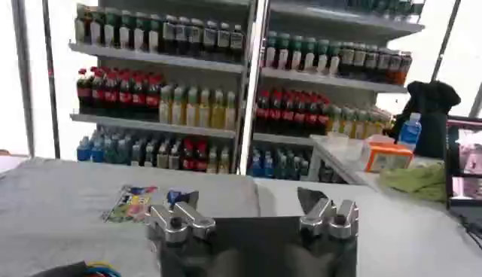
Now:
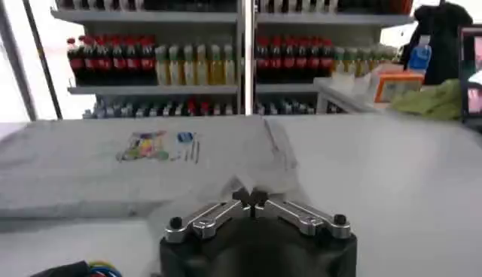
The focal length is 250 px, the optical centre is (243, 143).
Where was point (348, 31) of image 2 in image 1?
[346, 90]
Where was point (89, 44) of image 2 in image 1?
[99, 76]
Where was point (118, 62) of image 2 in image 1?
[124, 96]
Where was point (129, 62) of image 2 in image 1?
[135, 98]
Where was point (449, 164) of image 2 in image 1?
[430, 261]
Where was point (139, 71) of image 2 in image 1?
[143, 106]
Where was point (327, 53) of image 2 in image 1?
[325, 111]
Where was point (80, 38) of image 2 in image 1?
[91, 69]
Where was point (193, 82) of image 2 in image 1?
[194, 123]
